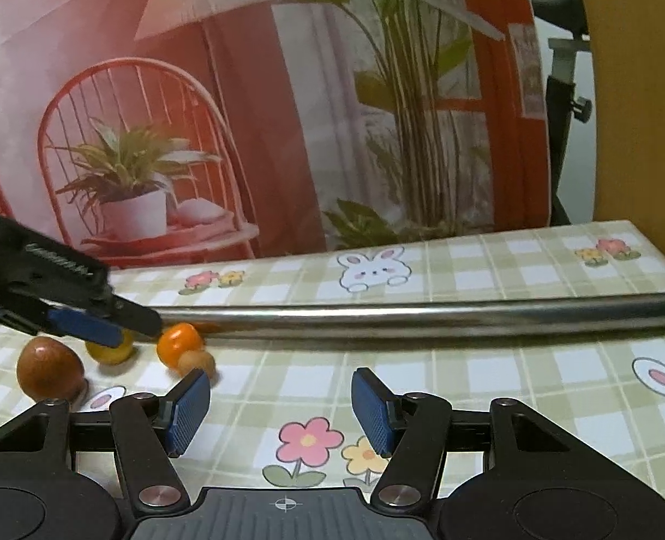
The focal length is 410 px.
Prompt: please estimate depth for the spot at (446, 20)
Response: About 48.8 cm.

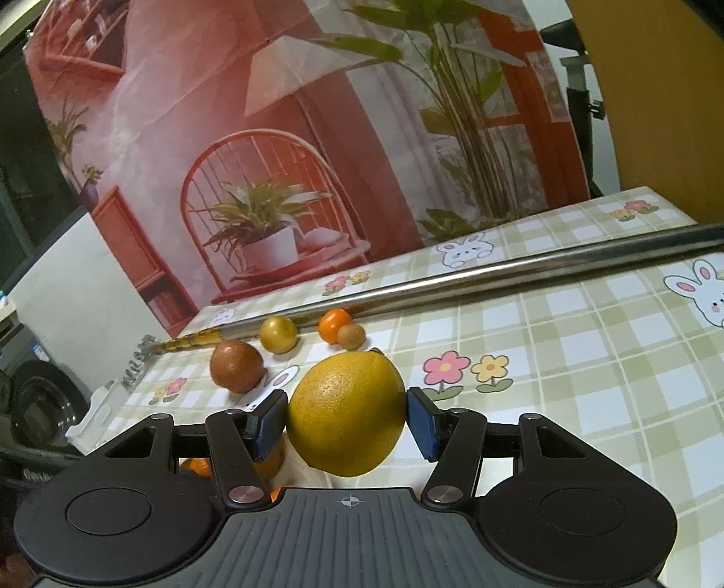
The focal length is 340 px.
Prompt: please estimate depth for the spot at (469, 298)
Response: About 33.5 cm.

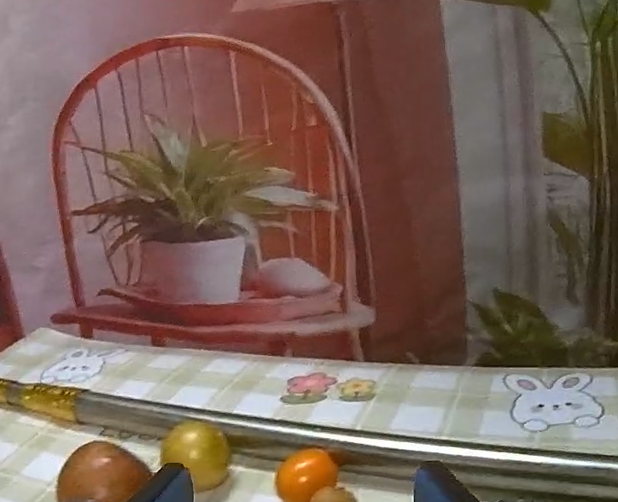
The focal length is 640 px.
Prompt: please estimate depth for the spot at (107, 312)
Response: About 85.5 cm.

